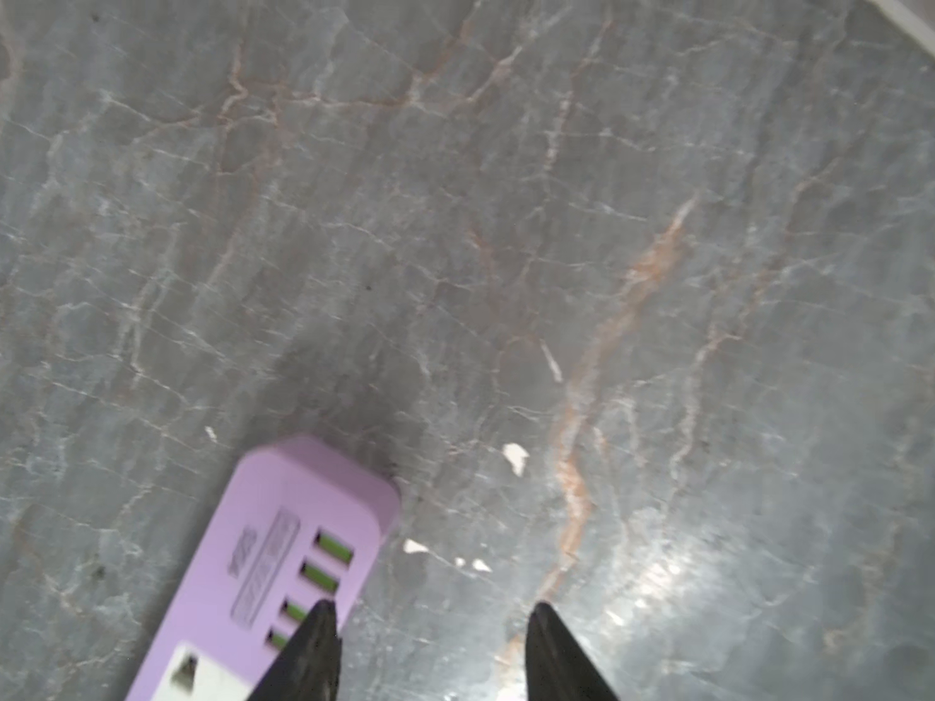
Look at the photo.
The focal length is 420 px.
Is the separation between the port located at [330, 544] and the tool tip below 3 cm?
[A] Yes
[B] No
B
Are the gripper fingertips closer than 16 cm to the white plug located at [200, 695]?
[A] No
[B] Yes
B
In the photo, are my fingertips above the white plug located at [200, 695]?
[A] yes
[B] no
A
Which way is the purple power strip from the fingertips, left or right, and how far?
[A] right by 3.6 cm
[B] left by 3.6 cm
B
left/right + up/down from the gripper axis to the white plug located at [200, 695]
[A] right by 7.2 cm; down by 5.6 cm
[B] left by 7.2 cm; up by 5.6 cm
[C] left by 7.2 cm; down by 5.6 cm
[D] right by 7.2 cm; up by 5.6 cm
C
